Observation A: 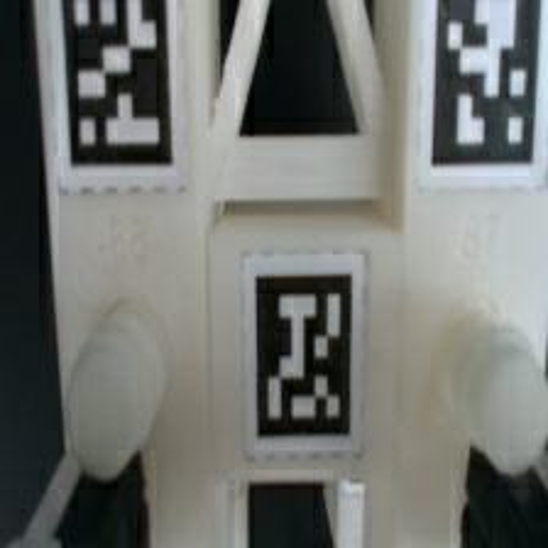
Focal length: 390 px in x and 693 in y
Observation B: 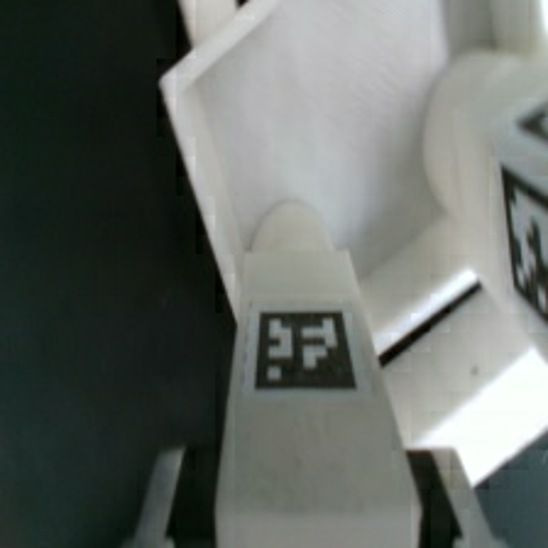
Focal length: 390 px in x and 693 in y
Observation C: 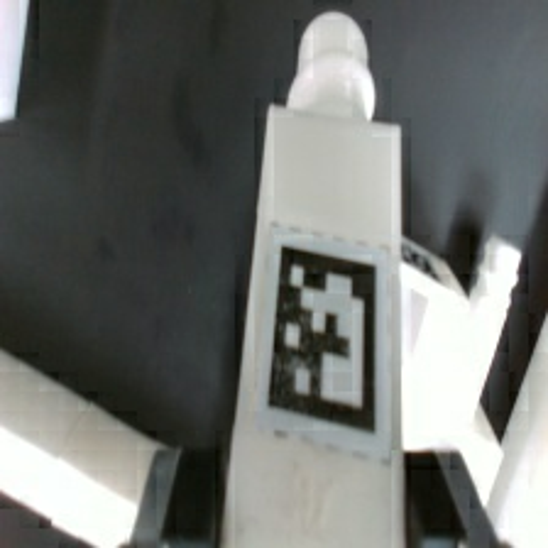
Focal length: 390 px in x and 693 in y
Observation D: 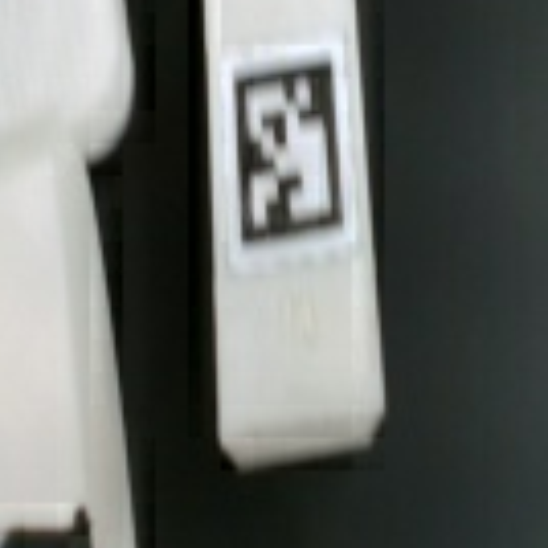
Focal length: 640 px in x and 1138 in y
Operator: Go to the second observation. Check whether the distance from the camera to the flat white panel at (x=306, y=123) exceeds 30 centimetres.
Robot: No.
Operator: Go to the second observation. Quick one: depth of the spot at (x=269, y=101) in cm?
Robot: 13.3
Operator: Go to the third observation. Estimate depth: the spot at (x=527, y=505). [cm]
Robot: 17.0
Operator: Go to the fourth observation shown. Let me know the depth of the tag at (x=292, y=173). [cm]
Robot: 12.4
